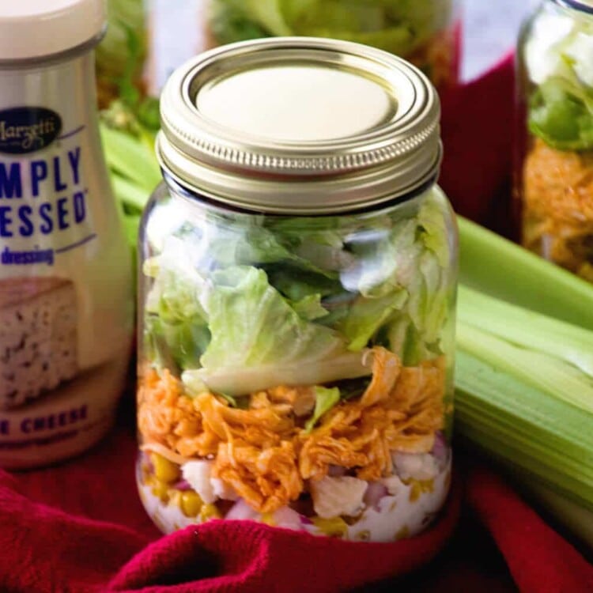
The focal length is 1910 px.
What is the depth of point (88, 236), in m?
0.55
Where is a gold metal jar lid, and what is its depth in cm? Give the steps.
Position in the image: (299, 125)
Edges: (161, 122), (439, 130)
Apparent span = sqrt((439 - 161)^2 + (130 - 122)^2) = 278 px
True span ≈ 7.0 cm
Depth = focal length * true span / apparent span = 1910 * 7.0 / 278 = 48.1 cm
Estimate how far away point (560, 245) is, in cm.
59.1
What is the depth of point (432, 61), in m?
0.67
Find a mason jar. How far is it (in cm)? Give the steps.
Position in the image: (299, 294)
Edges: (295, 527), (299, 37)
Apparent span = sqrt((299 - 295)^2 + (527 - 37)^2) = 490 px
True span ≈ 12.7 cm
Depth = focal length * true span / apparent span = 1910 * 12.7 / 490 = 49.5 cm
